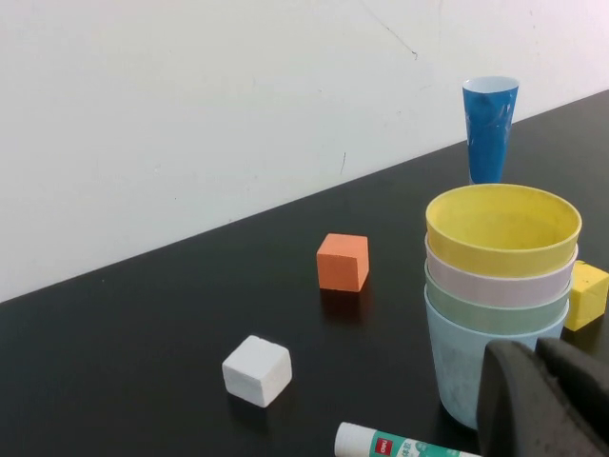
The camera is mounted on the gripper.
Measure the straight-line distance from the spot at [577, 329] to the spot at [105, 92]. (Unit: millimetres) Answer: About 440 millimetres
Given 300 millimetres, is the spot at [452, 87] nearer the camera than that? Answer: No
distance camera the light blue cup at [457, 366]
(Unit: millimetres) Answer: About 337 millimetres
